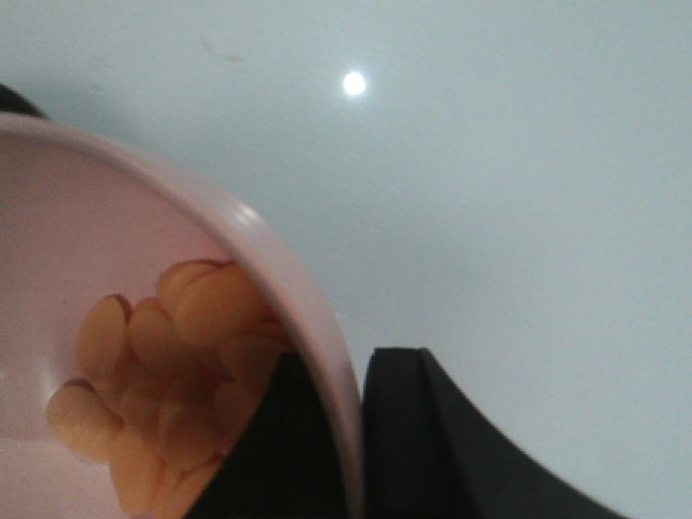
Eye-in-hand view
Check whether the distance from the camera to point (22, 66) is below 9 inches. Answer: no
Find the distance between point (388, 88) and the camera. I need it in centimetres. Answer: around 32.1 centimetres
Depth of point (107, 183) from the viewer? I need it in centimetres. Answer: around 13.0 centimetres
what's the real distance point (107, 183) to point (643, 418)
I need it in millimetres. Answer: around 267 millimetres
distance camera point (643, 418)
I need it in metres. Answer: around 0.267 metres
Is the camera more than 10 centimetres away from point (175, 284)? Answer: yes
